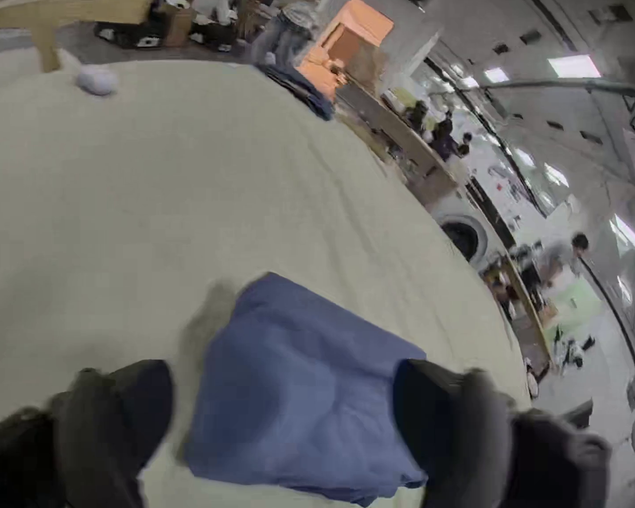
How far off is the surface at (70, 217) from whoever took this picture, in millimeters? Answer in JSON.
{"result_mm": 122}
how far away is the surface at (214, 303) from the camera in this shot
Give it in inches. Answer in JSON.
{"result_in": 6.9}
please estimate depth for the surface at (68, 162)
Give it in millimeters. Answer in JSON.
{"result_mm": 134}
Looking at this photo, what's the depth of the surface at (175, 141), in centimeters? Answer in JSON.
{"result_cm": 23.3}
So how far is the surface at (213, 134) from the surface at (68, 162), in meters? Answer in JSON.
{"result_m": 0.186}
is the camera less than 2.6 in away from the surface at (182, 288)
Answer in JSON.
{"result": false}
